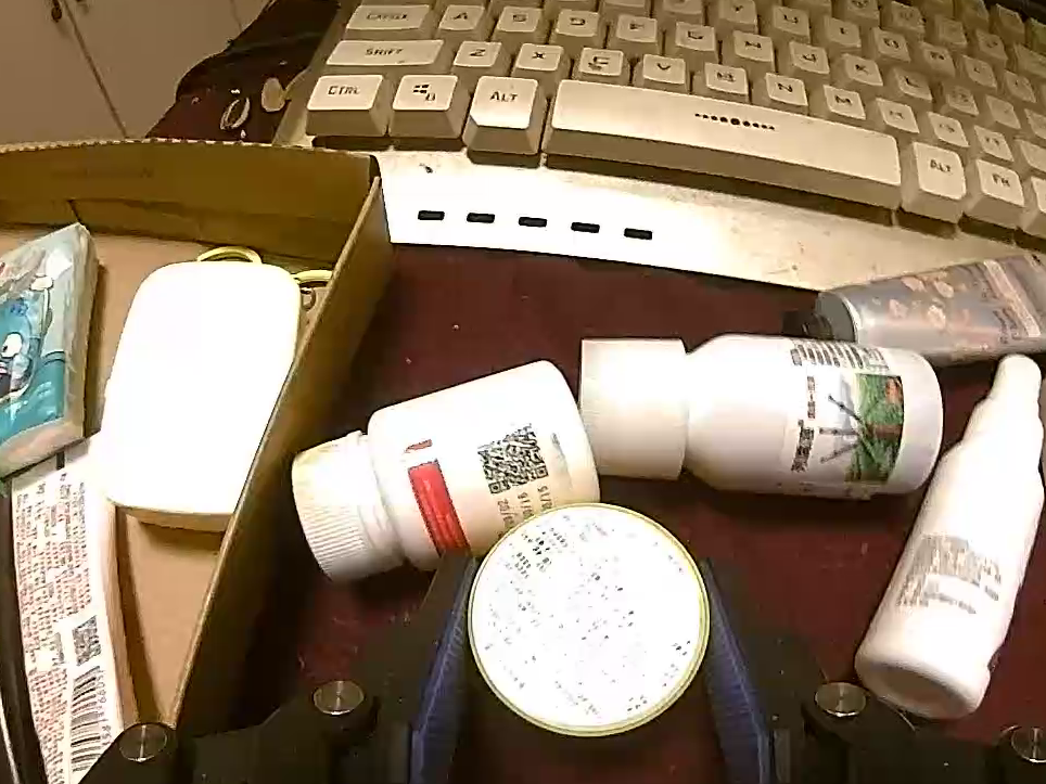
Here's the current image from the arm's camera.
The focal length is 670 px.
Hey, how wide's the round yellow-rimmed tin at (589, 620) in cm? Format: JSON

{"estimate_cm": 3.8}

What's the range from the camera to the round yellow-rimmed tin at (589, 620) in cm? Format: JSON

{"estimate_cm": 10.1}

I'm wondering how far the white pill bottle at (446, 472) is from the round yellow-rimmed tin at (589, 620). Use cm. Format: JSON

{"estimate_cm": 3.7}

